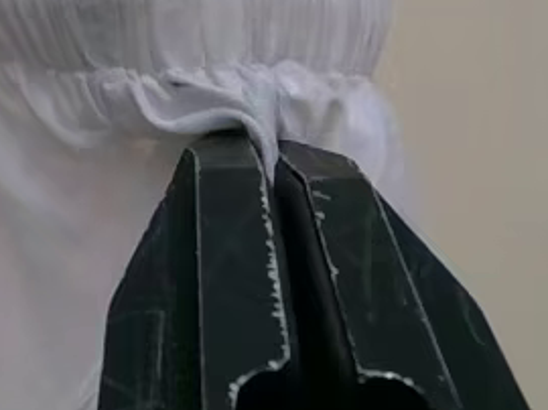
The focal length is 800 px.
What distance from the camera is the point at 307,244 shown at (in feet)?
0.24

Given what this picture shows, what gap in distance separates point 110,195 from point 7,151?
19mm

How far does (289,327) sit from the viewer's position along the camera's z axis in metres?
0.06

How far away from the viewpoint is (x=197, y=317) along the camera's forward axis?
0.211 ft

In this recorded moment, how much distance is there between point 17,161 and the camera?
0.386 feet

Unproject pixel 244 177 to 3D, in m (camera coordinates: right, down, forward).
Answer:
(-0.003, -0.003, 0.077)

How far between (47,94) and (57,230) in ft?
0.08

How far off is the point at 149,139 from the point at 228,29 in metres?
0.02

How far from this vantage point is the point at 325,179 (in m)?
0.08

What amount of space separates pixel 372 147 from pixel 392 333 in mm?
50

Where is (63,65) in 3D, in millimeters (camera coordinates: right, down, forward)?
(-28, -18, 103)

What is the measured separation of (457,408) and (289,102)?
5.0cm

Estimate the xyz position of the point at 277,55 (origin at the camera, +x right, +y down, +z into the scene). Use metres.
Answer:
(0.000, -0.019, 0.103)

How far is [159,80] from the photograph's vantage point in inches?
3.81

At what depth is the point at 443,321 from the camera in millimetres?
66

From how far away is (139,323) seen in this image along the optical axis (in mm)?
64

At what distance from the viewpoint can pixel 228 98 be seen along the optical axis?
3.67 inches

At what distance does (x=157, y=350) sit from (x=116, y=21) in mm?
48
